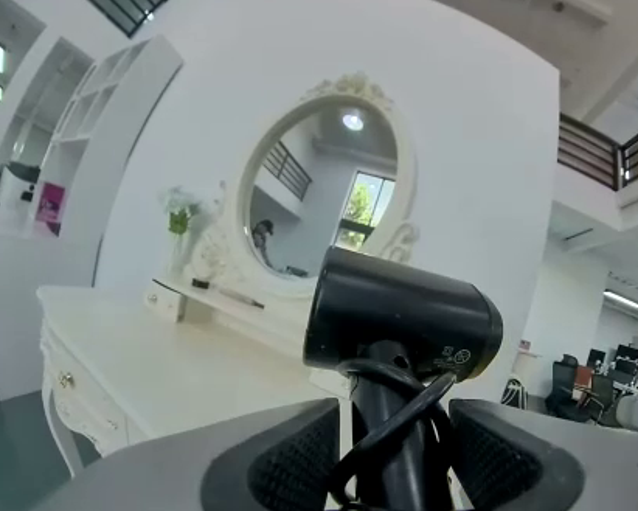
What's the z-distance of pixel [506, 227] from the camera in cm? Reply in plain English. Somewhere near 50.3 cm.
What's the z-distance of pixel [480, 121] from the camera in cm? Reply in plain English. Somewhere near 58.0 cm.
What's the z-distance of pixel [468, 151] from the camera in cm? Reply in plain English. Somewhere near 57.8 cm.
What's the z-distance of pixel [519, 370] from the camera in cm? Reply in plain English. Somewhere near 215.0 cm.
